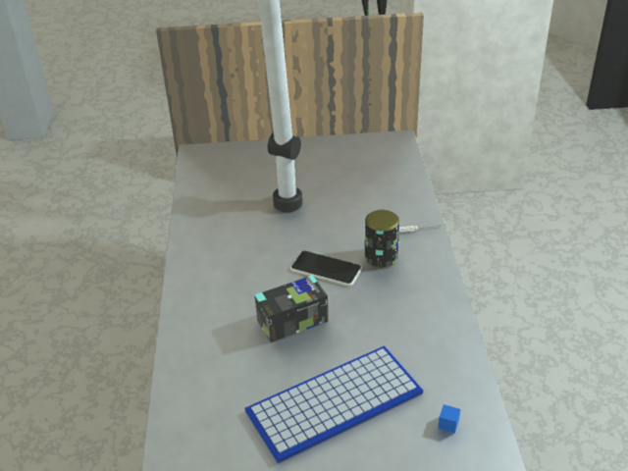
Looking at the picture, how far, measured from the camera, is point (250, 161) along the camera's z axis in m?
2.095

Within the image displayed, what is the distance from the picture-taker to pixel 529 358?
2.400 meters

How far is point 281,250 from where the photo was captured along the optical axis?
5.906 ft

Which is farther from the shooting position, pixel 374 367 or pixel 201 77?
pixel 201 77

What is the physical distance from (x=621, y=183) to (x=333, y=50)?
5.239 feet

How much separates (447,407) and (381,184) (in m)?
0.738

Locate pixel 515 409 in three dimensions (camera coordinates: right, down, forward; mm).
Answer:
(572, 494, 2250)

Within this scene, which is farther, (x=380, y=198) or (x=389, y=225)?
(x=380, y=198)

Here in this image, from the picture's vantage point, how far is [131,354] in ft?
8.080

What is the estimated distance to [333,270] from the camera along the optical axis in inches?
68.06

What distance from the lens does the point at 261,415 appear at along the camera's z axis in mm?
1412

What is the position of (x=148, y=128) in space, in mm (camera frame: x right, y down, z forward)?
(-739, -480, 3544)

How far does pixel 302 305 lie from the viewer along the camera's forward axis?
5.103 ft

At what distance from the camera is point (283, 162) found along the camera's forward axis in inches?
72.36

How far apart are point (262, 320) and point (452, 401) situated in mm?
404

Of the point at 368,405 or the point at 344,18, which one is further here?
the point at 344,18

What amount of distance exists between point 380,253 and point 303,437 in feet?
1.600
